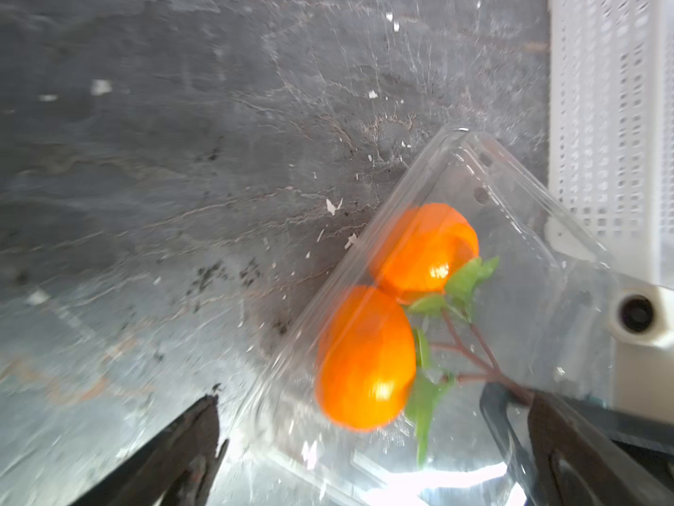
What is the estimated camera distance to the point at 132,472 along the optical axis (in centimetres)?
7.3

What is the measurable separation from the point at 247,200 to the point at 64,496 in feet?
0.424

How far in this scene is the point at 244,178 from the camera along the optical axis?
16.5 cm

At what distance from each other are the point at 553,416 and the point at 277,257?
0.136 m

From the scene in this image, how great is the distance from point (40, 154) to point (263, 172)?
81 millimetres

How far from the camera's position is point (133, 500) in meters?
0.071

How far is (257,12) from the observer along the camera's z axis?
0.162m

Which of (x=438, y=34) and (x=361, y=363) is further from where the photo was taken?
(x=438, y=34)

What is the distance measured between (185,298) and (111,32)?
105 millimetres

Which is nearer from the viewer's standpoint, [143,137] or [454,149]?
[143,137]

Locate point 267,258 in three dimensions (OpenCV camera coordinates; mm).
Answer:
(-35, 2, 174)

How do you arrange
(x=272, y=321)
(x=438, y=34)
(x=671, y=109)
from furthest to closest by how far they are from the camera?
1. (x=671, y=109)
2. (x=438, y=34)
3. (x=272, y=321)

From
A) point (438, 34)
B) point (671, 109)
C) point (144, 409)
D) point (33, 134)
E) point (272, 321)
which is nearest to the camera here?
point (33, 134)

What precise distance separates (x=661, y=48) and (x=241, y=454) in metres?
0.383

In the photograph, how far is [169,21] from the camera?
144mm

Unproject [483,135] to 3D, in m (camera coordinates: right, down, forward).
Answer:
(0.129, -0.097, 0.262)

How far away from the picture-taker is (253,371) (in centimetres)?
17.4

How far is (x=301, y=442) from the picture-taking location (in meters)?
0.191

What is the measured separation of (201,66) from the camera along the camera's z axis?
0.152 metres

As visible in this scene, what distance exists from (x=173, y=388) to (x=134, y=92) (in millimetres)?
121

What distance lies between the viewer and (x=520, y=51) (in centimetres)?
28.4

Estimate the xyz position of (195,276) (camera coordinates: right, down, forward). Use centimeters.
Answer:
(-6.4, 1.0, 15.8)

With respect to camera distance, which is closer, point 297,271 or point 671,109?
point 297,271
